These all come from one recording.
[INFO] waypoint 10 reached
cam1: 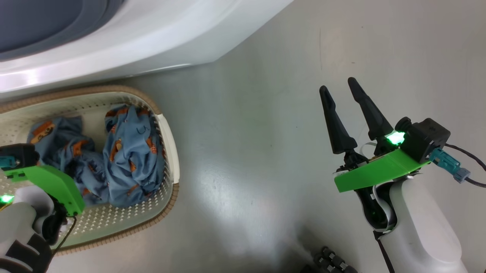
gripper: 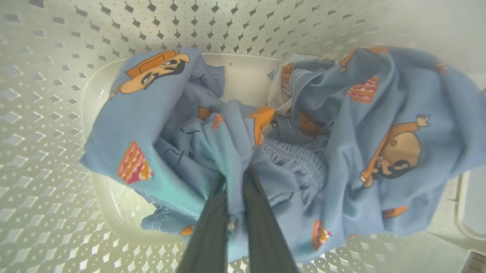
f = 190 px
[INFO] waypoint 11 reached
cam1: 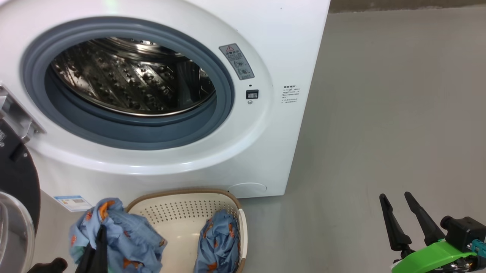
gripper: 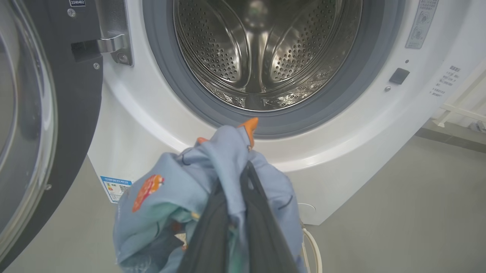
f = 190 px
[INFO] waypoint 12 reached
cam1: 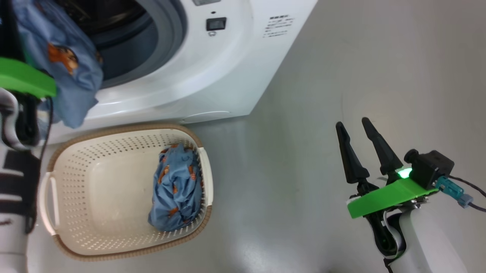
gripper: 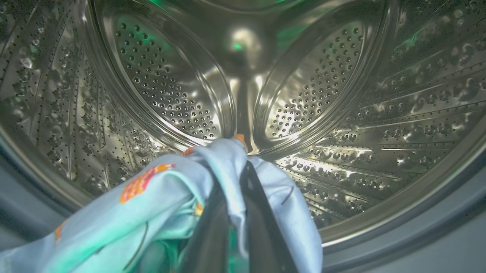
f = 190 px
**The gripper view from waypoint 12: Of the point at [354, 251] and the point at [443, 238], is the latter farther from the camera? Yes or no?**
no

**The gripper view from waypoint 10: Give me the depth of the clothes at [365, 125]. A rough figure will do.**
About 10 cm.

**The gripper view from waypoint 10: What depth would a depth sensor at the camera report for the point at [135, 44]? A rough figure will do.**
The camera is 12 cm from the point at [135, 44].

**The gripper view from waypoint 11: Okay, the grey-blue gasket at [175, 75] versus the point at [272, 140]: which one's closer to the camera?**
The grey-blue gasket at [175, 75] sits closer.

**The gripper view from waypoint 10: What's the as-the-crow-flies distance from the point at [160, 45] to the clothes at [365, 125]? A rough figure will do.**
Approximately 14 cm.

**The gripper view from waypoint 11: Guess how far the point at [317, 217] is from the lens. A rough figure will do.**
The camera is 52 cm from the point at [317, 217].

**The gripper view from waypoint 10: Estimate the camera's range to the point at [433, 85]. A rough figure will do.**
About 9 cm.

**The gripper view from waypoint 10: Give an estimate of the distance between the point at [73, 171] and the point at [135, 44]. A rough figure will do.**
I get 10 cm.

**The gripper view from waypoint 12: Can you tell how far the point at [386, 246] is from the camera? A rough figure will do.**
I'd estimate 15 cm.

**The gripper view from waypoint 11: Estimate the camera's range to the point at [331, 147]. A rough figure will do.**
Looks like 35 cm.

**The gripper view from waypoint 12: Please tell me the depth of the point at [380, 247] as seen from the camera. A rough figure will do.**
Close to 15 cm.

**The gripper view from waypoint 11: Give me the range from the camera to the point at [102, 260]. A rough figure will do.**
38 cm from the camera.

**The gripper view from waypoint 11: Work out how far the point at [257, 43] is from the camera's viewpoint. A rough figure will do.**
It's about 52 cm away.

